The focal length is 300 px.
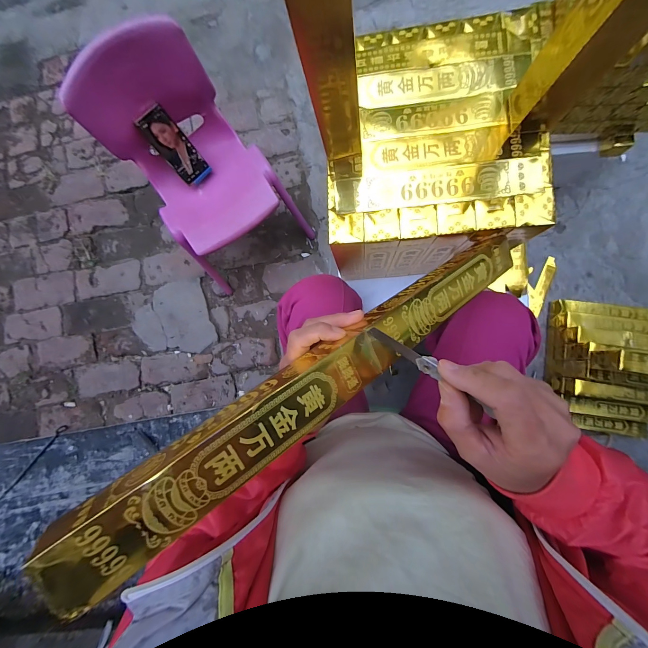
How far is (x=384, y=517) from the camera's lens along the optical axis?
0.250 m

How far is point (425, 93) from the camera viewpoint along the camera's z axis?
1.147ft

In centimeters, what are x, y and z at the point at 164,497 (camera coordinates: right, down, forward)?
(-9.2, 10.0, 17.2)

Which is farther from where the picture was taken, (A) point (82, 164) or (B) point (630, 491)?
(A) point (82, 164)

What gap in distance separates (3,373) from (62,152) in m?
0.800

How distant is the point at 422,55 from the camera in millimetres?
349

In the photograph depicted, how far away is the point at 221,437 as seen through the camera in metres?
0.191

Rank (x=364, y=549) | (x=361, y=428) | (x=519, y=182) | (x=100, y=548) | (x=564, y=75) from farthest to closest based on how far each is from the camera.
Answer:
1. (x=361, y=428)
2. (x=519, y=182)
3. (x=564, y=75)
4. (x=364, y=549)
5. (x=100, y=548)

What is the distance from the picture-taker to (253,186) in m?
0.746

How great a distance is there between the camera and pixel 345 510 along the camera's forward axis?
0.254 metres

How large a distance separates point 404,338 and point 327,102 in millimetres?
224

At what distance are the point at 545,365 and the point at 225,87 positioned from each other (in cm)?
133.1

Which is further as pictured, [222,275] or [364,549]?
[222,275]

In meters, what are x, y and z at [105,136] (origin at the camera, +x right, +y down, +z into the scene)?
(-0.466, -0.400, 0.636)

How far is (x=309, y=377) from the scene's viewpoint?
0.223 metres

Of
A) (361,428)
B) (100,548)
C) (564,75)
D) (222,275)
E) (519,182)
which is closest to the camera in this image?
(100,548)

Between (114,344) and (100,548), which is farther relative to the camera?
(114,344)

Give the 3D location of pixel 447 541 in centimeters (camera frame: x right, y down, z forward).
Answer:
(9.6, 17.0, 23.3)

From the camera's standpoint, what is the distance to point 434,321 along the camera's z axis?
287mm

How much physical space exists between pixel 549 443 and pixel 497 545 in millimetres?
122

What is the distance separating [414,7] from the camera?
93.1cm

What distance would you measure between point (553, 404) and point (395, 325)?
12.2cm

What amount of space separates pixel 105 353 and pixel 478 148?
1.197 m
